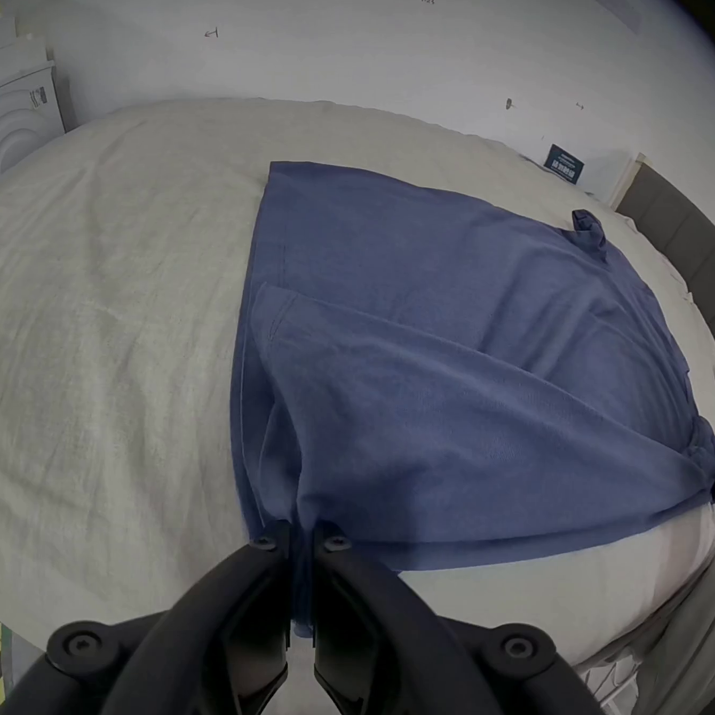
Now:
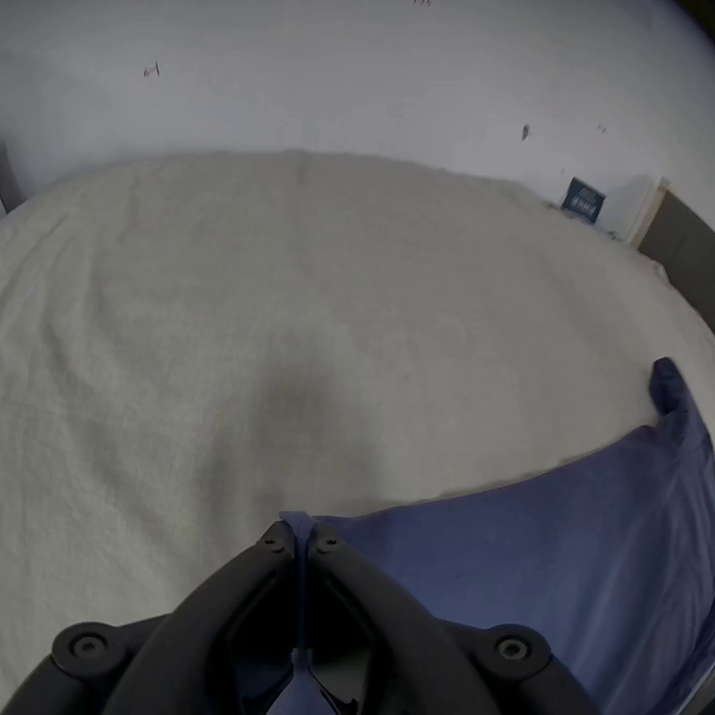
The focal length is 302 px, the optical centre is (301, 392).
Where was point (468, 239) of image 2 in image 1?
[435, 143]
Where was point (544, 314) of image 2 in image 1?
[479, 173]
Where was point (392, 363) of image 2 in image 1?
[373, 157]
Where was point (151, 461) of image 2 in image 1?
[251, 163]
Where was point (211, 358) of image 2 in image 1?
[281, 146]
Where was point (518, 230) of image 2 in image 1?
[481, 152]
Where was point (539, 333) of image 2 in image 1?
[470, 175]
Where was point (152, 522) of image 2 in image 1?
[251, 175]
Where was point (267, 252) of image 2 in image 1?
[307, 127]
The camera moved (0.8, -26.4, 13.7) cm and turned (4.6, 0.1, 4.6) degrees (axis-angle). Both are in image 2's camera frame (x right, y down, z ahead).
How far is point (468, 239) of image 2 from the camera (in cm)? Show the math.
Match in image 1: (435, 143)
Lens distortion: too large to triangulate
Depth by eye ≈ 30.7 cm
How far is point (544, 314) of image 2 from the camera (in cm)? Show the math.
Match in image 1: (479, 173)
Lens distortion: too large to triangulate
Depth by eye ≈ 23.8 cm
